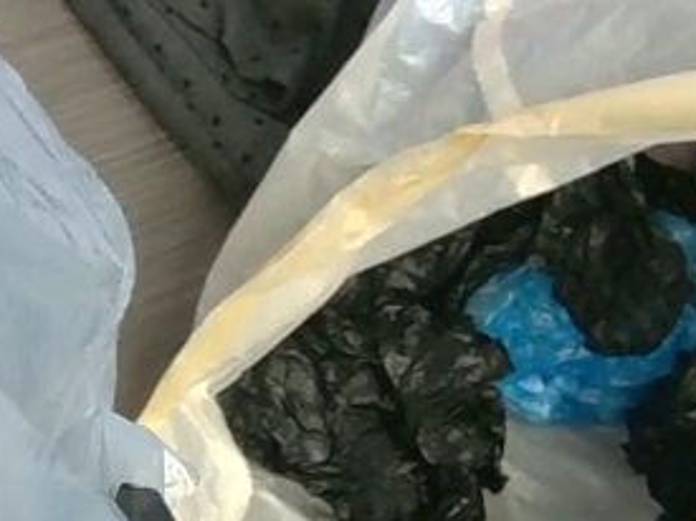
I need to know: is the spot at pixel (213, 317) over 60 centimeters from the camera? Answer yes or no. no
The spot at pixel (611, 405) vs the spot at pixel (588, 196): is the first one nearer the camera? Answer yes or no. no
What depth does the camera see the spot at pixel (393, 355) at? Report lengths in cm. 46.2 centimeters
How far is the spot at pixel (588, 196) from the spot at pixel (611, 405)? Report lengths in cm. 12.5 centimeters
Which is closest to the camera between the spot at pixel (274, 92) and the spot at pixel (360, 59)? the spot at pixel (360, 59)
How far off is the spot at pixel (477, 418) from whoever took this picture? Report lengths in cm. 45.9 centimeters
